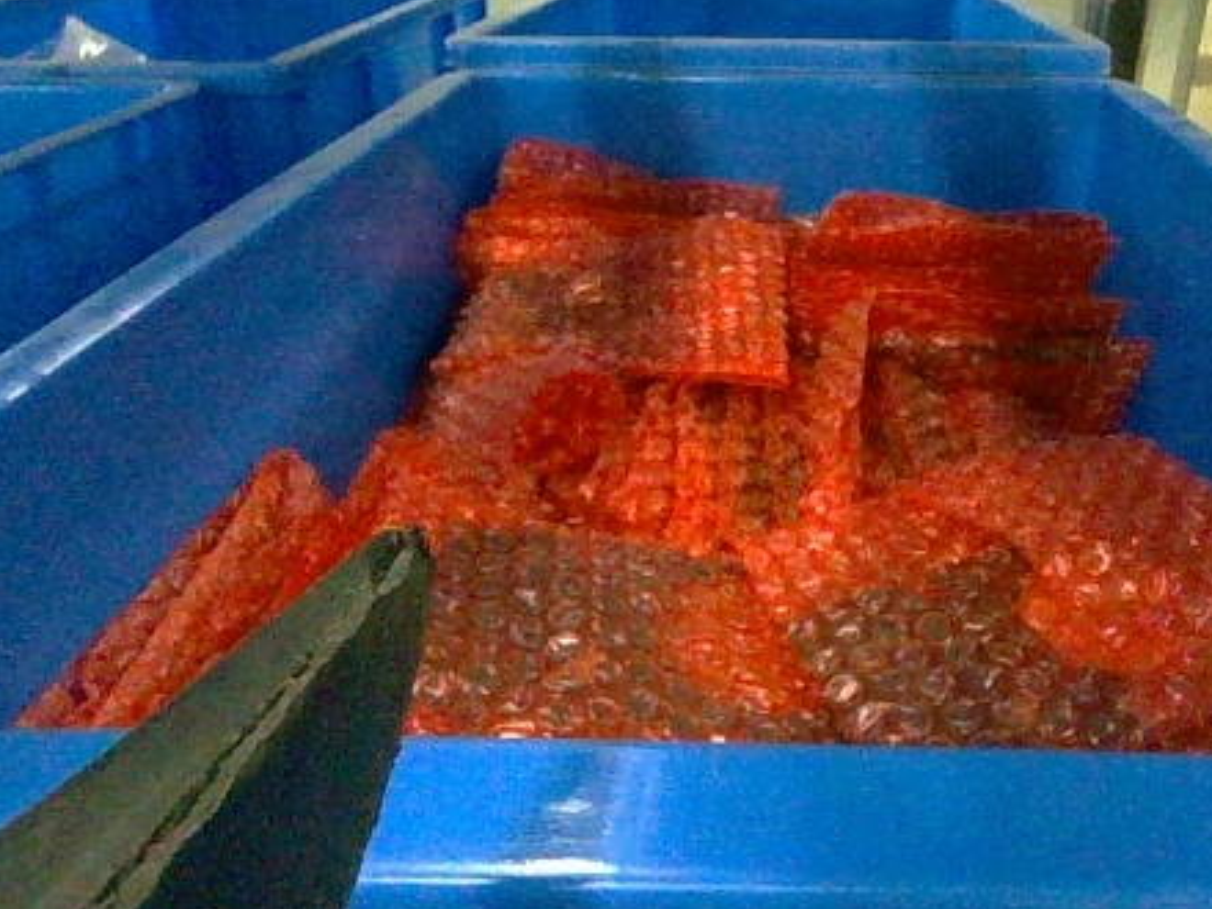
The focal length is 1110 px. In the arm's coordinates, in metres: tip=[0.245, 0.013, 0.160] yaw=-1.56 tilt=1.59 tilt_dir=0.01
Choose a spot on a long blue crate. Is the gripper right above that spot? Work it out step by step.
Long blue crate: at (1012, 838)
Spot straight below the gripper: (844, 867)
Offset right in the image ≈ 0.019 m
Offset up in the image ≈ 0.004 m
Image right, in the arm's axes = (cos(yaw), sin(yaw)) = (cos(-1.56), sin(-1.56)) = (0.011, -1.000)
Image up, in the arm's axes = (-sin(yaw), cos(yaw)) = (1.000, 0.011)
Move = offset right · image right + offset up · image up = 0.019 · (0.011, -1.000) + 0.004 · (1.000, 0.011) = (0.004, -0.019) m
Goal = tip + move = (0.245, 0.013) + (0.004, -0.019) = (0.249, -0.006) m
Length of the move = √(0.004² + (-0.019)²) = 0.019 m
Lined up (within 0.02 m)? 0.019 < 0.02, so yes
